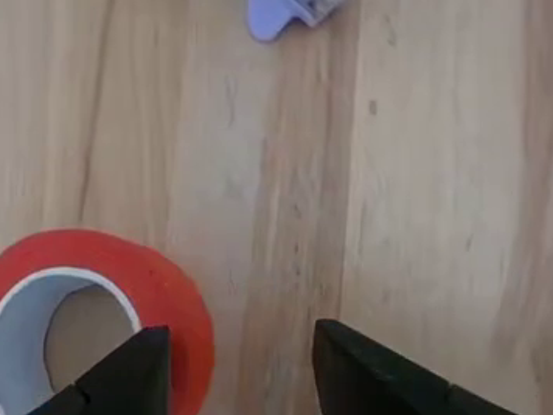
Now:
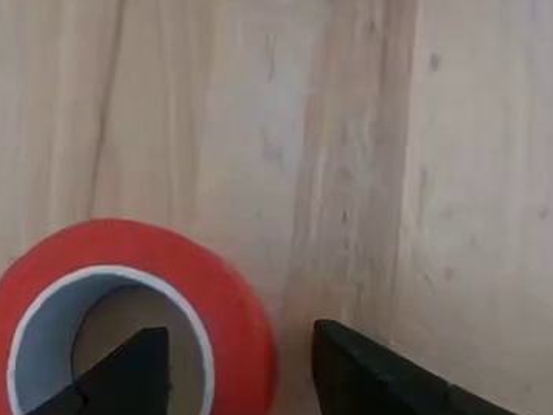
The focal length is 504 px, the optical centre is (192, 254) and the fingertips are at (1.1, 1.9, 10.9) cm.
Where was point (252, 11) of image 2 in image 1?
[215, 65]
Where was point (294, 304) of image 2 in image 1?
[252, 324]
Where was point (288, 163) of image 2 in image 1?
[247, 200]
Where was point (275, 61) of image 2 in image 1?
[235, 109]
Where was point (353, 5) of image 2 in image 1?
[302, 59]
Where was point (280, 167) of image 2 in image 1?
[240, 203]
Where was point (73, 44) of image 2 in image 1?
[61, 97]
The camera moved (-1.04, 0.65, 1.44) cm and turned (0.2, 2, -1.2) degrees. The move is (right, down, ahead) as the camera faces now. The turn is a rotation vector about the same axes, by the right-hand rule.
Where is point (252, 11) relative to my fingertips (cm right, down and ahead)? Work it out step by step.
Same point in image 1: (215, 65)
Lens distortion: small
With the camera's turn undone = (215, 65) rotated by (-0.2, -2, 1.2) degrees = (201, 68)
Parallax in y = 68 - 11 = 57 px
Pixels from centre = 68 - 254 = -186 px
Depth = (focal length · move down - pixels from centre · move ahead) / parallax = (504 · 0.65 - (-186) · 1.44) / 57 = (327.6 - (-267.84)) / 57 = 595.44 / 57 = 10.4 cm
Right of the camera = (x - centre x) · depth / focal length = (252 - 192) · 10.4 / 504 = 1.2 cm
Down from the camera = (y - centre y) · depth / focal length = (11 - 254) · 10.4 / 504 = -5.0 cm
From the fingertips = (right, down, depth) - fingertips = (1.2, -5.0, 10.4) - (1.1, 1.9, 10.9) = (0.1, -6.9, -0.5) cm
Would closing now pinch that exact spot? no
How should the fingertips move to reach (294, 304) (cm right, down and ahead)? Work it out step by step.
Same point in image 1: (252, 324)
Lens distortion: small
With the camera's turn undone = (252, 324) rotated by (-0.2, -2, 1.2) degrees = (233, 327)
Parallax in x = 233 - 294 = -61 px
Pixels from centre = 233 - 192 = 41 px
Depth = (focal length · move right - pixels from centre · move ahead) / parallax = (504 · (-1.04) - 41 · 1.44) / (-61) = (-524.16 - 59.04) / (-61) = -583.2 / (-61) = 9.6 cm
Right of the camera = (x - centre x) · depth / focal length = (294 - 192) · 9.6 / 504 = 1.9 cm
Down from the camera = (y - centre y) · depth / focal length = (304 - 254) · 9.6 / 504 = 1.0 cm
From the fingertips = (right, down, depth) - fingertips = (1.9, 1.0, 9.6) - (1.1, 1.9, 10.9) = (0.8, -0.9, -1.3) cm
Would closing now pinch that exact spot? maybe
